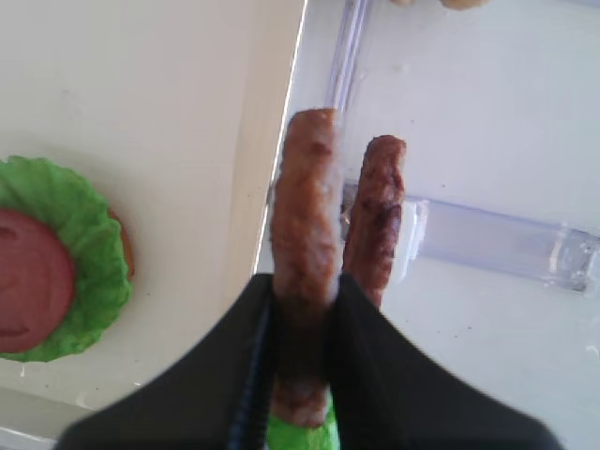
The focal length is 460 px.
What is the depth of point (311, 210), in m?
0.102
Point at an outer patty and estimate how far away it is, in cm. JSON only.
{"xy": [305, 225], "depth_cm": 10.0}
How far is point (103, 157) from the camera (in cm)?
26.8
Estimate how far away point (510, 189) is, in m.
0.255
